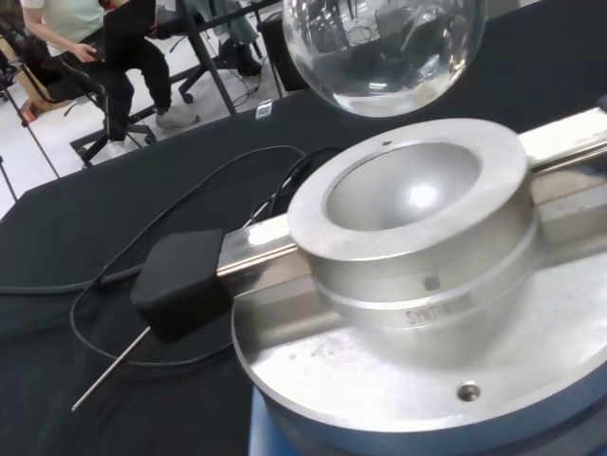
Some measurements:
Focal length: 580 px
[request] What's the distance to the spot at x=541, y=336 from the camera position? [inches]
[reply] 5.8 inches
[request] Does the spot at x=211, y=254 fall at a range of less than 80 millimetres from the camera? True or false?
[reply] False
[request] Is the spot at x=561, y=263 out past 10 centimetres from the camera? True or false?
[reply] True
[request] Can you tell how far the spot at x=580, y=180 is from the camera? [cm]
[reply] 17.8 centimetres
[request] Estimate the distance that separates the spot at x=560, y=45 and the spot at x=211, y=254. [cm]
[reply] 44.6 centimetres
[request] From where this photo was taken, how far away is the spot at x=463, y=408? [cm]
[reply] 13.9 centimetres
